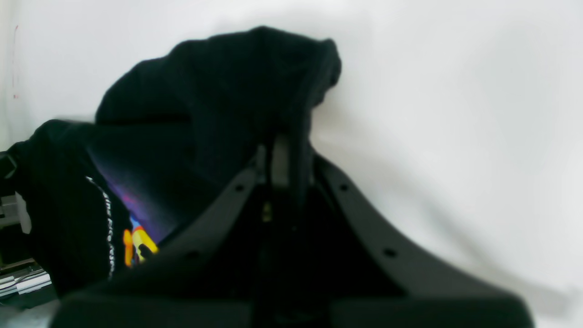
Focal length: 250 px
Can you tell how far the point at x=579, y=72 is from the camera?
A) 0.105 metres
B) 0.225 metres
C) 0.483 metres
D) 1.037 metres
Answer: A
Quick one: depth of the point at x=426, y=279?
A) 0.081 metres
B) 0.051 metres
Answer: B
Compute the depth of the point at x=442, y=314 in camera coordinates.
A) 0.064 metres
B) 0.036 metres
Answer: B
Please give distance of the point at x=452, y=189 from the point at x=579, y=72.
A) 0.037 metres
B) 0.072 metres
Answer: B
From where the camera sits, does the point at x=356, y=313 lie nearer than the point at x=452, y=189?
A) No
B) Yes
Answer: B
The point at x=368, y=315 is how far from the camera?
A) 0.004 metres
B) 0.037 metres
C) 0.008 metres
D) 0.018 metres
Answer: B
